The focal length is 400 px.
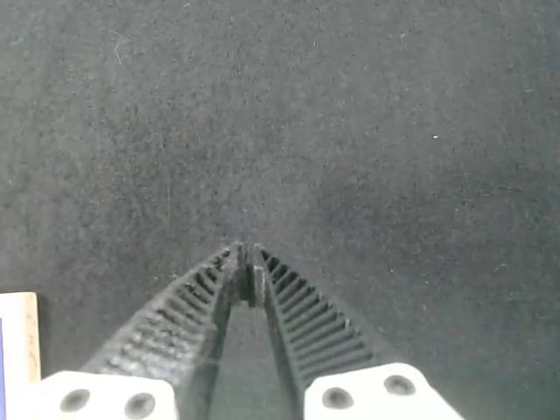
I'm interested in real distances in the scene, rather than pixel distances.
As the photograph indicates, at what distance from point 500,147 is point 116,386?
166 mm

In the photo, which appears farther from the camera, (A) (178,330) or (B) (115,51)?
(B) (115,51)

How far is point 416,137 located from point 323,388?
12.6 cm

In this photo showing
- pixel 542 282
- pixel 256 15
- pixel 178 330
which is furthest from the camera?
pixel 256 15

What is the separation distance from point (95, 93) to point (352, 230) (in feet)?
0.435

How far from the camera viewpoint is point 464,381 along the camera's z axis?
6.31 inches

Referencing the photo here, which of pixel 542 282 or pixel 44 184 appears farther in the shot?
pixel 44 184

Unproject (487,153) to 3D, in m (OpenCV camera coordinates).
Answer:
(0.089, -0.021, 0.168)

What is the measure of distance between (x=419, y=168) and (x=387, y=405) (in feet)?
0.384

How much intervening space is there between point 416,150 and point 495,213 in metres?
0.041

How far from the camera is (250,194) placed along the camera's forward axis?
175 mm

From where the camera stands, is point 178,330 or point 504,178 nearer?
point 178,330

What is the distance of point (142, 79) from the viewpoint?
18.3cm

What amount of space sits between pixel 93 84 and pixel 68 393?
151 mm

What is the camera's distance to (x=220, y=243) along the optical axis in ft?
0.568

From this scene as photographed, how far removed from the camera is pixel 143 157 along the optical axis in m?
0.180

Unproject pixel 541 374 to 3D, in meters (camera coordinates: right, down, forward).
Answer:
(0.106, 0.068, 0.158)

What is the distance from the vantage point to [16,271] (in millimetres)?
180

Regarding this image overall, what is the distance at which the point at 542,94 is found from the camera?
6.61 inches

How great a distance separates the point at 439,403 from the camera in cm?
7.5

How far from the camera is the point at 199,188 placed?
17.7 centimetres

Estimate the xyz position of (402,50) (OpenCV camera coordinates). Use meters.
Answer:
(0.056, -0.067, 0.175)

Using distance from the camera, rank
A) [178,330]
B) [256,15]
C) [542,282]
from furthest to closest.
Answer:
1. [256,15]
2. [542,282]
3. [178,330]
